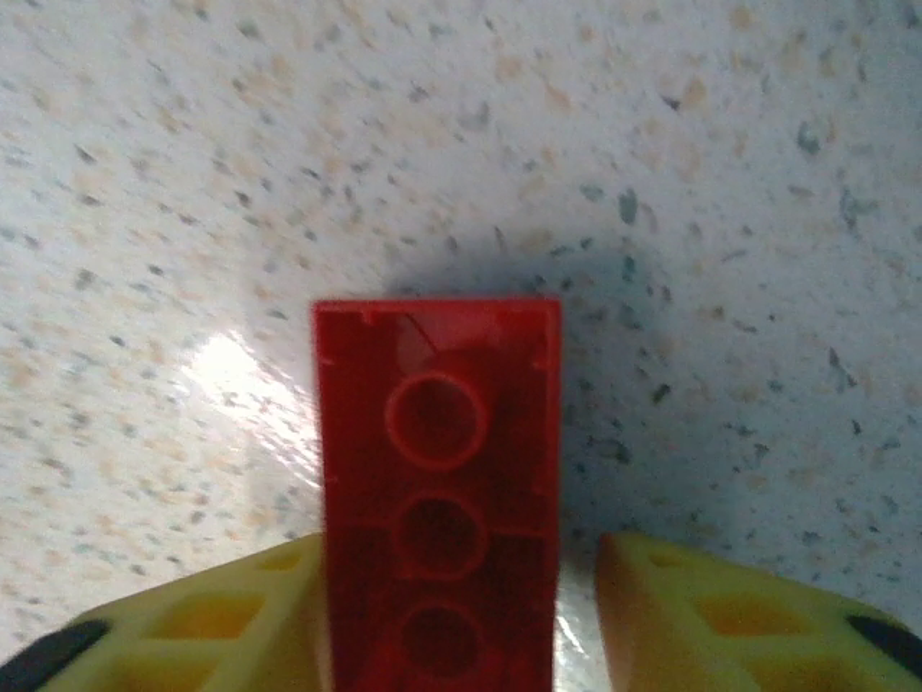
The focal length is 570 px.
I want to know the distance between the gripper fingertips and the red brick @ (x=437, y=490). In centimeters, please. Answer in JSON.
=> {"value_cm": 2.2}
